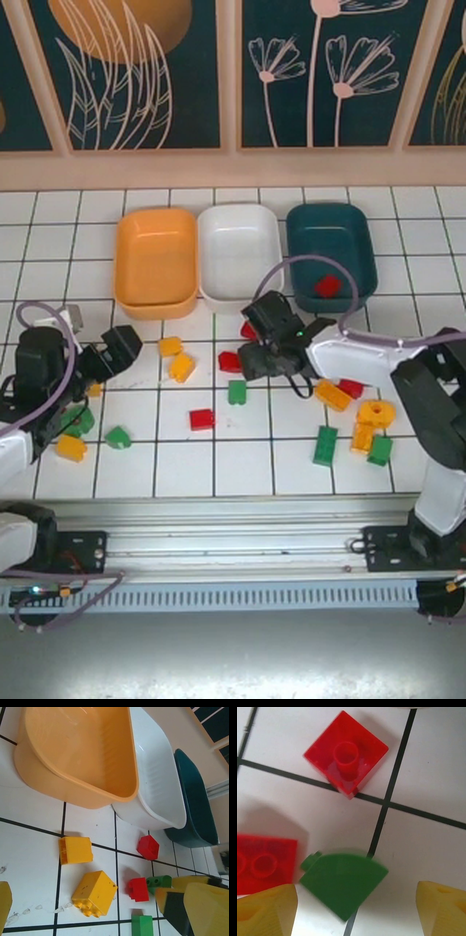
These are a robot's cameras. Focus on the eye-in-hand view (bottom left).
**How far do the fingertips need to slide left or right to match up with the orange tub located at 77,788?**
2.1 centimeters to the left, more or less.

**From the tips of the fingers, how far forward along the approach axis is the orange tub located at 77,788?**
Close to 12.6 centimeters.

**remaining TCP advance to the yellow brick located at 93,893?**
About 7.9 centimeters along the axis.

